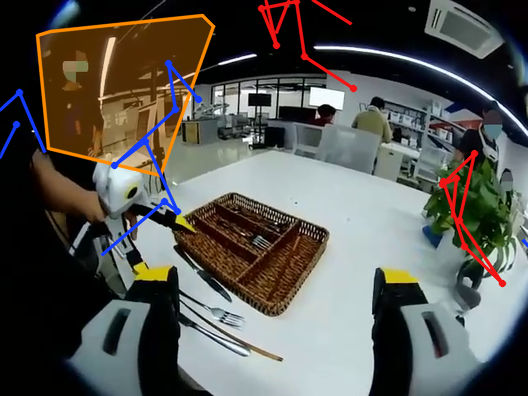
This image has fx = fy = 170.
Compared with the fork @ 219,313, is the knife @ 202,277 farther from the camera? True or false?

True.

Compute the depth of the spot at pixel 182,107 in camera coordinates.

~544.1cm.

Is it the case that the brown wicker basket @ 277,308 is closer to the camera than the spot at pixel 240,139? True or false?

True.

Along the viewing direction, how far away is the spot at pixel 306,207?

~61.2cm.

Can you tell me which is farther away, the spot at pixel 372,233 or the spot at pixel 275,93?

The spot at pixel 275,93.

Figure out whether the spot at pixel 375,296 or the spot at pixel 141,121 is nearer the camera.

The spot at pixel 375,296.

